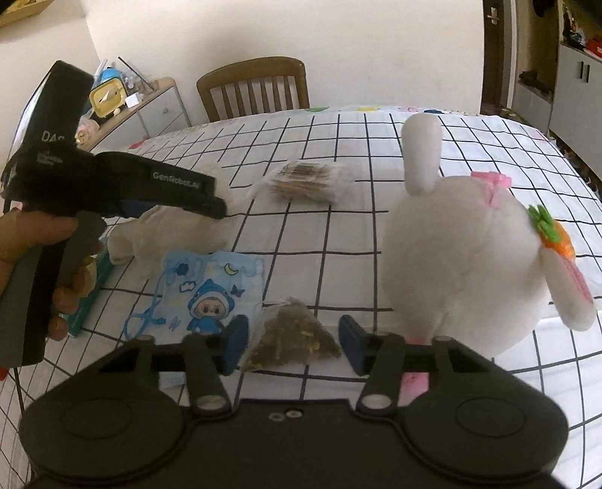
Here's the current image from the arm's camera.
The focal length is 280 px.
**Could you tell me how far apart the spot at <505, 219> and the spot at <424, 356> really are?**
2.6 inches

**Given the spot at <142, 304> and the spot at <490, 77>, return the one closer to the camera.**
The spot at <142, 304>

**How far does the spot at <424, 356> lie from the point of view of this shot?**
3.0 inches

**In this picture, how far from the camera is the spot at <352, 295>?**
7.2 inches

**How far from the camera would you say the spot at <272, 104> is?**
37.8 inches

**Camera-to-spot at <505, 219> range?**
3.6 inches

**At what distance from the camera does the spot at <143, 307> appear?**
8.1 inches

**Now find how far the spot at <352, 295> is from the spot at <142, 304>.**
6.7 inches

